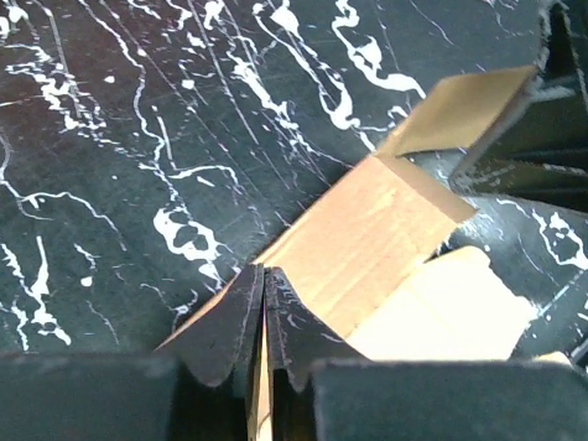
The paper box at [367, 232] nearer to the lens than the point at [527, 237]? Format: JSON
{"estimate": true}
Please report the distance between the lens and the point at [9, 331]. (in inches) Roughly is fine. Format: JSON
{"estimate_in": 10}
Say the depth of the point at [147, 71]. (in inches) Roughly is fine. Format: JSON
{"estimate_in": 12}
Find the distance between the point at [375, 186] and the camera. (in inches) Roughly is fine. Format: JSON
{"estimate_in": 8}
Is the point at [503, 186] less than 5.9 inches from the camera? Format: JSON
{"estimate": false}
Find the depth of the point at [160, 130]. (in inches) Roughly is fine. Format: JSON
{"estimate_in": 12}
